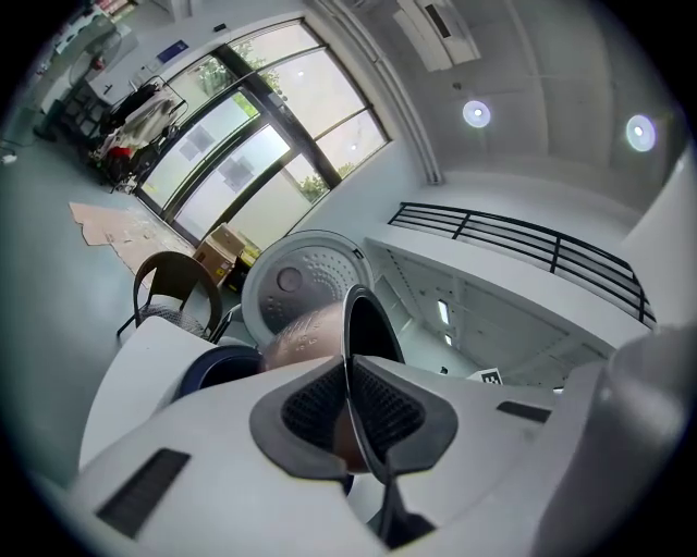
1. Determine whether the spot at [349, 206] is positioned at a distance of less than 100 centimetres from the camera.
no
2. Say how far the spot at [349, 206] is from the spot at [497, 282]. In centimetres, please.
298.7 centimetres
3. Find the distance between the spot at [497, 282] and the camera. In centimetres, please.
172.4 centimetres
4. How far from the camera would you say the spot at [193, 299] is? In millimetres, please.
1952 millimetres
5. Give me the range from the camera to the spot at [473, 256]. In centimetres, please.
209.2 centimetres
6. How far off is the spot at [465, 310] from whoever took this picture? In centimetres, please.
346.0 centimetres
